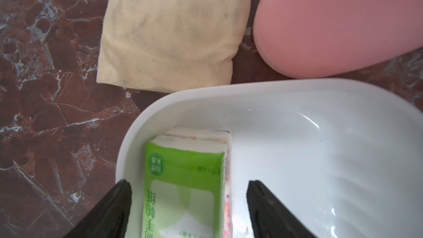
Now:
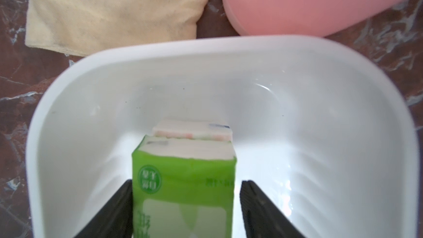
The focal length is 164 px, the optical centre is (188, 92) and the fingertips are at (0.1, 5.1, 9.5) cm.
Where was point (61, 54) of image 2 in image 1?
[119, 87]
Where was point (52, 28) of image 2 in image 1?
[118, 69]
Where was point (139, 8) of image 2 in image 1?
[184, 50]
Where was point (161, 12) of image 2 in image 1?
[203, 52]
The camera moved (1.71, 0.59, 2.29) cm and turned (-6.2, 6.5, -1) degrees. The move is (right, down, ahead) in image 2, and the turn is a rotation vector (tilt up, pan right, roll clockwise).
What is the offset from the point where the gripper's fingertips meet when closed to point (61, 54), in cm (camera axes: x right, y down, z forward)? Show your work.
Same point in image 1: (119, 87)
Lens distortion: small
With the camera's turn undone = (119, 87) rotated by (6.2, -6.5, 1) degrees = (95, 67)
Disparity in x = 95 - 61 = 34 px
Pixels from centre = 95 - 188 = -93 px
Depth = (focal length · move right - pixels from centre · move ahead) / disparity = (164 · 1.71 - (-93) · 2.29) / 34 = (280.44 - (-212.97)) / 34 = 493.41 / 34 = 14.5 cm
Right of the camera ≈ -11.3 cm
Down from the camera ≈ -3.2 cm
Offset = (right, down, depth) - fingertips = (-11.3, -3.2, 14.5) - (0.1, 5.1, 9.5) = (-11.4, -8.3, 5.0) cm
Between the fingers? no
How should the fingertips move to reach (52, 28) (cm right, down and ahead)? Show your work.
Same point in image 1: (118, 69)
Lens distortion: small
With the camera's turn undone = (118, 69) rotated by (6.2, -6.5, 1) degrees = (93, 47)
Disparity in x = 93 - 52 = 41 px
Pixels from centre = 93 - 188 = -95 px
Depth = (focal length · move right - pixels from centre · move ahead) / disparity = (164 · 1.71 - (-95) · 2.29) / 41 = (280.44 - (-217.55)) / 41 = 497.99 / 41 = 12.1 cm
Right of the camera ≈ -10.0 cm
Down from the camera ≈ -4.4 cm
Offset = (right, down, depth) - fingertips = (-10.0, -4.4, 12.1) - (0.1, 5.1, 9.5) = (-10.1, -9.5, 2.6) cm
Between the fingers? no
